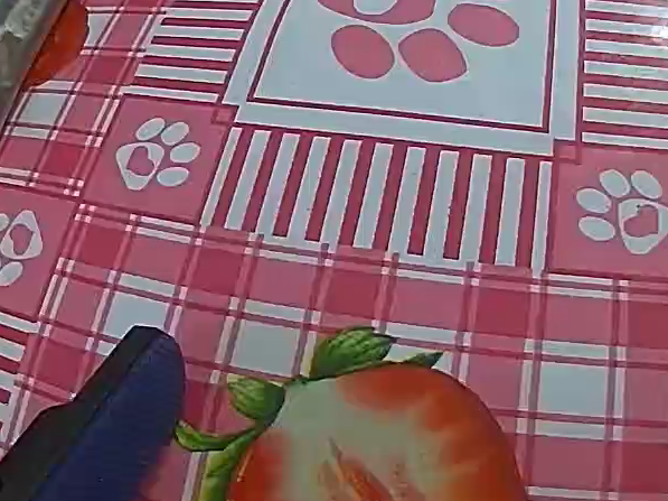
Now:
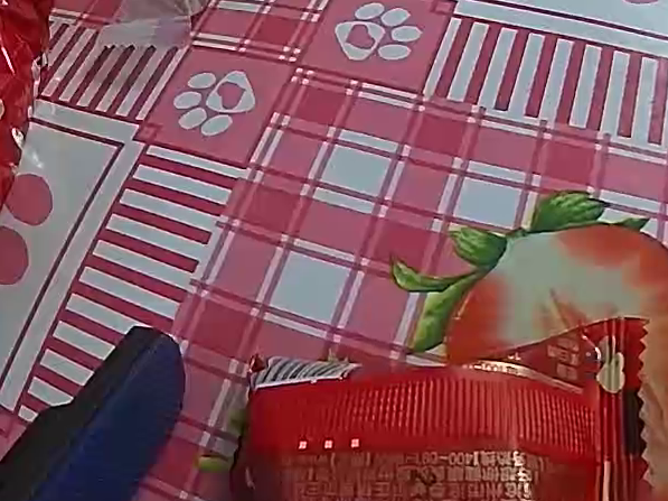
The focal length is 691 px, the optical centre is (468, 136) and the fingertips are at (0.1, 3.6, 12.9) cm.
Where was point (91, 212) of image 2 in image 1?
out of view
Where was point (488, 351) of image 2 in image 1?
out of view
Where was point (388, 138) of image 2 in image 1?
[166, 280]
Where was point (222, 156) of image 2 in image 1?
[15, 308]
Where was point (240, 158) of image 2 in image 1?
[30, 310]
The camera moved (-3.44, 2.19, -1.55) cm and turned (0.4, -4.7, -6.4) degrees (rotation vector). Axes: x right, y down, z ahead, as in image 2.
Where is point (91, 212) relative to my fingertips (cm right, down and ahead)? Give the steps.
In image 1: out of view, so can't triangulate
Depth by eye ~ 13.1 cm
Right of the camera ~ -8.0 cm
Down from the camera ~ 1.6 cm
From the fingertips = (right, down, depth) - fingertips = (-8.0, 1.6, 13.1) - (0.1, 3.6, 12.9) = (-8.1, -2.0, 0.2) cm
Is that point where the fingertips would close? no
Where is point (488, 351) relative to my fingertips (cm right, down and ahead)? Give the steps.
In image 1: out of view, so can't triangulate
Depth by eye ~ 11.6 cm
Right of the camera = (x - centre x) * depth / focal length = (488 - 468) * 11.6 / 691 = 0.3 cm
Down from the camera = (y - centre y) * depth / focal length = (351 - 136) * 11.6 / 691 = 3.6 cm
From the fingertips = (right, down, depth) - fingertips = (0.3, 3.6, 11.6) - (0.1, 3.6, 12.9) = (0.2, 0.0, -1.3) cm
Is that point where the fingertips would close? yes
